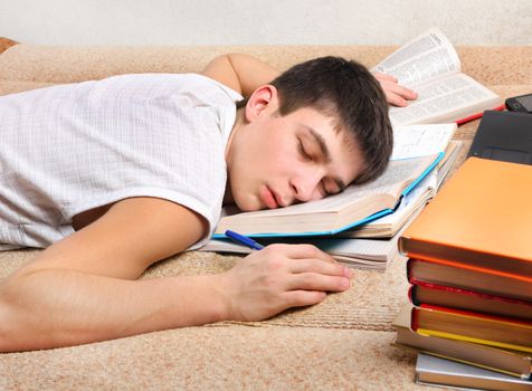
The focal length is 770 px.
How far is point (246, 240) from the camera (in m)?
1.202
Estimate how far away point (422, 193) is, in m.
1.236
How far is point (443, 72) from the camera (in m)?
1.786
